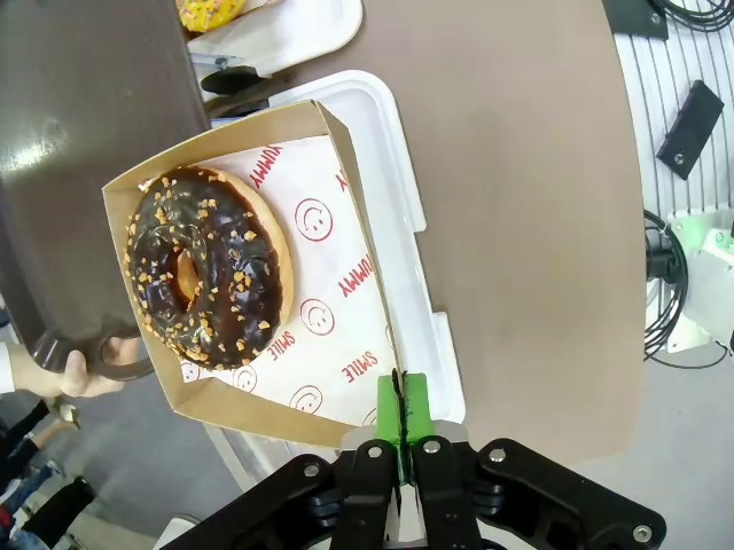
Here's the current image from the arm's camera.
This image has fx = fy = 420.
**How far into the scene is the spot at pixel (80, 421), counting from the camera?**
173.9 centimeters.

**Estimate the camera's range to the spot at pixel (88, 512).**
208.3 centimeters.

**How far is the spot at pixel (112, 520) from the spot at pixel (88, 512)?**
22.4 centimeters.

**Is the camera more than 100 centimeters away from the spot at pixel (392, 180)?**
No.

**I need the actual distance from the spot at pixel (80, 421) to the spot at pixel (424, 68), not the on-screen one.**
223.4 centimeters.

**Is the spot at pixel (112, 520) further away from the camera than the spot at pixel (424, 68)?**
Yes.

**How far off is the spot at pixel (479, 101) from whoever took this picture?**
39.9 centimeters.

**The spot at pixel (479, 101) from the spot at pixel (610, 393), distance?**
43.3 centimeters.

